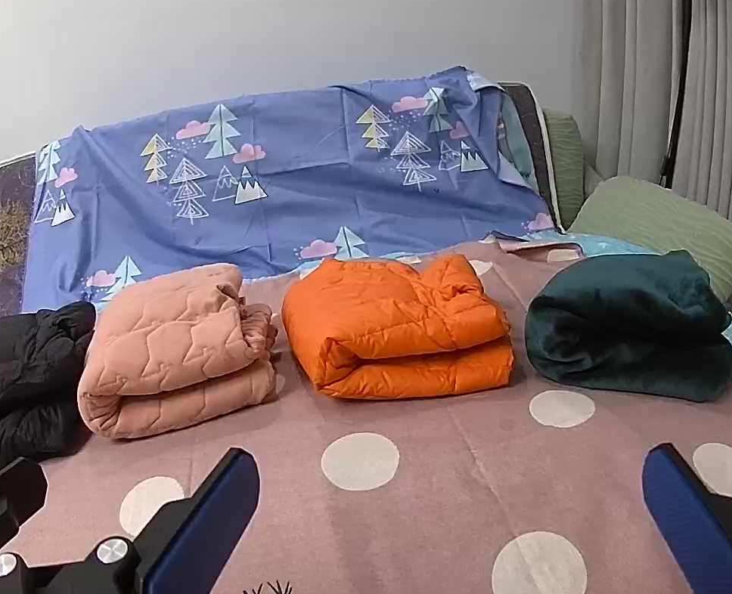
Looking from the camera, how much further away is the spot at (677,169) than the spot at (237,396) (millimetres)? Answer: It's 492 mm farther away.
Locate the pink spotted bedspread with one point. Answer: (431,552)
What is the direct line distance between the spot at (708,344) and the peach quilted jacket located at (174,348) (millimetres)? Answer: About 563 mm apart.
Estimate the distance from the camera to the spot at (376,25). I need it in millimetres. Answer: Around 1237 mm.
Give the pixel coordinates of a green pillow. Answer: (665,227)
